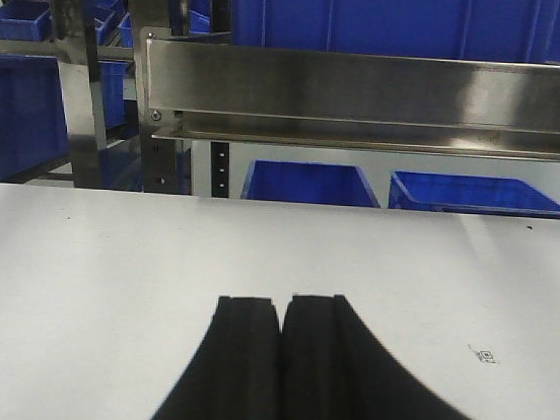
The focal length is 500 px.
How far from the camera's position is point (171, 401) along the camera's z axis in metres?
0.079

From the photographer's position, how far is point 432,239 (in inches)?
20.78

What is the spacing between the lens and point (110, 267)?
1.483ft

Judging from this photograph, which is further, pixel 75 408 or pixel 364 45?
pixel 364 45

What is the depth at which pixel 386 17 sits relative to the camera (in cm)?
50.1

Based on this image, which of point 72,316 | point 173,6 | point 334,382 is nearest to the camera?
point 334,382

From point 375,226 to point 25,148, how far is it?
1.775 feet

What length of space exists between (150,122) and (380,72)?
9.86 inches

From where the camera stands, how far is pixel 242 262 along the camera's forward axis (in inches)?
18.46

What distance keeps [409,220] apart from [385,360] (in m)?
0.487

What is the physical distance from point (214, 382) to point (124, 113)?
1.313 meters

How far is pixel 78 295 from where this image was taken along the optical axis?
417 mm

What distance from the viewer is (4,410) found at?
0.323m

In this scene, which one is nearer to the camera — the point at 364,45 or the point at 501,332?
the point at 501,332

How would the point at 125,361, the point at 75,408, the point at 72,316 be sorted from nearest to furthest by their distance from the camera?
the point at 75,408 → the point at 125,361 → the point at 72,316

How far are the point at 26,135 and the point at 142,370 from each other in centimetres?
53.7

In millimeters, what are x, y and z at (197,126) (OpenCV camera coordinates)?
(-91, -93, 552)

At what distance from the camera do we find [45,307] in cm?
40.2

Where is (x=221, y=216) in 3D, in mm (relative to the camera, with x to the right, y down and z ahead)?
(-63, 7, 542)

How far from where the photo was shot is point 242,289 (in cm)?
43.4

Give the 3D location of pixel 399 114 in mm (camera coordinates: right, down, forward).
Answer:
(125, -101, 523)

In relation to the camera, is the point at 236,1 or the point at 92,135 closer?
the point at 236,1
